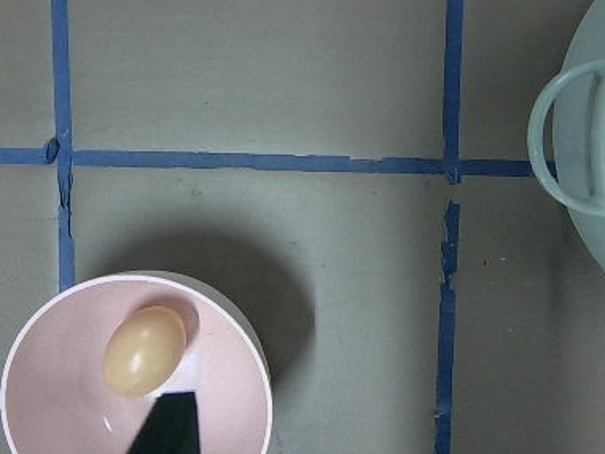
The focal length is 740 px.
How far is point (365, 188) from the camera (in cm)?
45.6
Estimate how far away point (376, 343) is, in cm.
46.7
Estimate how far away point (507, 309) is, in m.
0.463
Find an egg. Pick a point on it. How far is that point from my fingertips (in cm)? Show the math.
Where the fingertips would meet: at (418, 407), depth ≈ 16.0 cm
Egg: at (145, 348), depth ≈ 42.8 cm
Ahead = object depth − fingertip depth = 42.8 − 16.0 = 26.8 cm
Right of the fingertips ≈ -13.7 cm
Down from the fingertips ≈ 6.1 cm
Total distance = √(ahead² + right² + down²) = √(26.8² + (-13.7)² + 6.1²) = 30.7 cm
